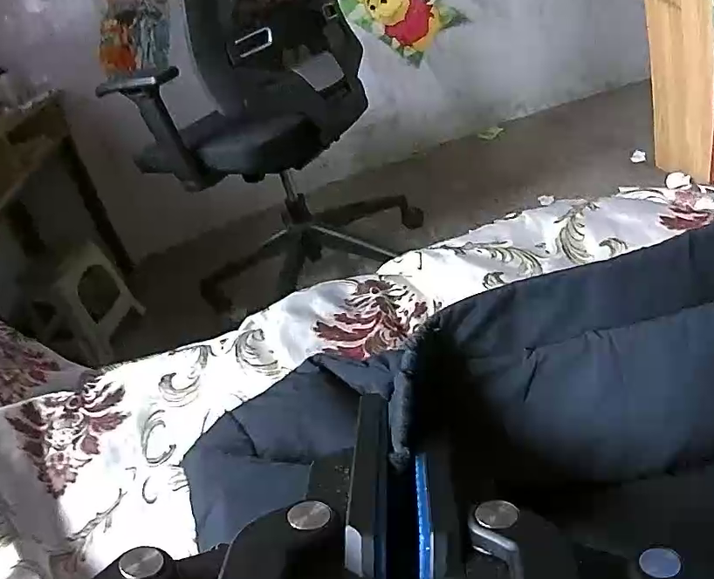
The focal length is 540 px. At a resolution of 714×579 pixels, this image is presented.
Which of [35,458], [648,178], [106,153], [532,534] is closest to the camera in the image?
[532,534]

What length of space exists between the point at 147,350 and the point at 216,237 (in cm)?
58.7

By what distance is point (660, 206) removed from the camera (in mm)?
497

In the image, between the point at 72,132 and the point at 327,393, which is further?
the point at 72,132

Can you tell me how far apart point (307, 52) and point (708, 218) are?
82.5 centimetres

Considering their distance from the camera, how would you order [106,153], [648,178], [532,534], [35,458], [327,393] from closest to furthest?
[532,534]
[327,393]
[35,458]
[648,178]
[106,153]

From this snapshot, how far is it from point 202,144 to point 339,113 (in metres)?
0.28

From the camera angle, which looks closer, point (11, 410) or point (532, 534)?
point (532, 534)

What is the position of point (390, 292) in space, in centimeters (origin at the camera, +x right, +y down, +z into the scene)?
(3.5, 0.3, 55.7)

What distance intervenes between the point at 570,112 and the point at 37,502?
2153mm

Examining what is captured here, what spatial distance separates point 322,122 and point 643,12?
1.87 m

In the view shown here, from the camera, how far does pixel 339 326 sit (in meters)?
0.51

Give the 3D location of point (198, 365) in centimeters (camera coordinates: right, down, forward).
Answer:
(-16.1, 7.8, 52.4)

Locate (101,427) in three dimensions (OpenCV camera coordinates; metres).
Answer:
(-0.260, 0.141, 0.487)

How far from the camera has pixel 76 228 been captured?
69.00 inches

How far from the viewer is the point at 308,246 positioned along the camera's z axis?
134.0 centimetres

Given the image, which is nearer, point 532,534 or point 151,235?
point 532,534

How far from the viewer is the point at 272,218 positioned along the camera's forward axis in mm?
1863

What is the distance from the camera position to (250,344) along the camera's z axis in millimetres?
523

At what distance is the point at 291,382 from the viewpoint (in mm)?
368

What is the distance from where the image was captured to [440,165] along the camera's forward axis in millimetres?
1856

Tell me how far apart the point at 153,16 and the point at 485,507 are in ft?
6.08

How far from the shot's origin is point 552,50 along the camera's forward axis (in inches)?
76.02
